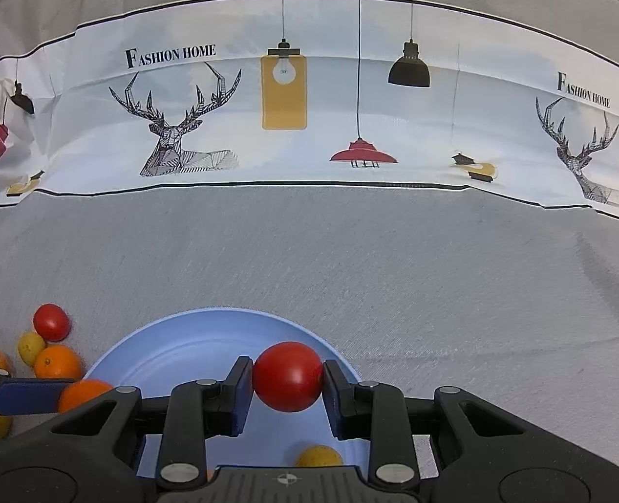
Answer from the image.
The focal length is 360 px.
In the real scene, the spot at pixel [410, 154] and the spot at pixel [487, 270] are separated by 0.20 m, point to point.
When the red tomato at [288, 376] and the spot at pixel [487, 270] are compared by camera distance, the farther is the spot at pixel [487, 270].
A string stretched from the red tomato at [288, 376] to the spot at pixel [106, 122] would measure 0.52 m.
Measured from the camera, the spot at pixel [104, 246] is 0.33 m away.
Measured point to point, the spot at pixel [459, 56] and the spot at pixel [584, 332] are 0.38 m apart.
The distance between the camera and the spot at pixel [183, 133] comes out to 0.48 m.
